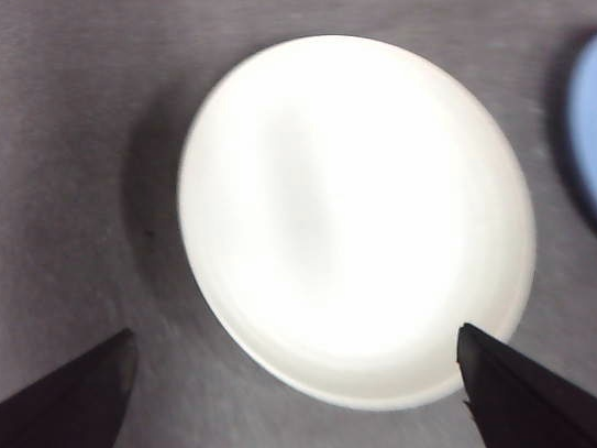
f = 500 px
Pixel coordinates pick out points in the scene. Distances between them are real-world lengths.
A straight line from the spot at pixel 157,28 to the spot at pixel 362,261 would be 17.9 cm long.
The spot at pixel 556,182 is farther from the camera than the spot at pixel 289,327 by 7.9 cm.
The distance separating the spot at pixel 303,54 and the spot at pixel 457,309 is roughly 17.0 cm.
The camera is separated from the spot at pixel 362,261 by 28.4 cm.
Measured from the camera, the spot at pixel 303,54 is 28.9 cm away.
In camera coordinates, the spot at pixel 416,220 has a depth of 29.8 cm.
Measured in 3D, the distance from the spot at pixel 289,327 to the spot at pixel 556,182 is 21.3 cm.
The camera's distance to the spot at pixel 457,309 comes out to 28.3 cm.
